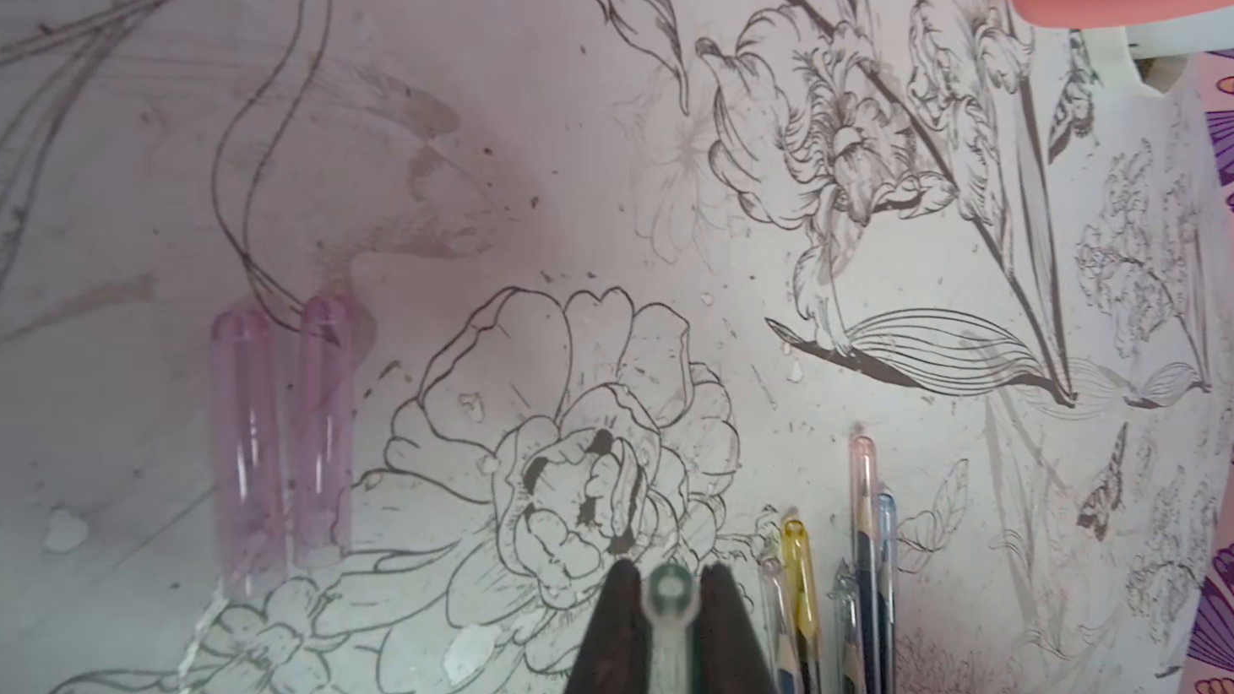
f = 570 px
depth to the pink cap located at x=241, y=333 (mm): 102
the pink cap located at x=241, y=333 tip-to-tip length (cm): 5.3
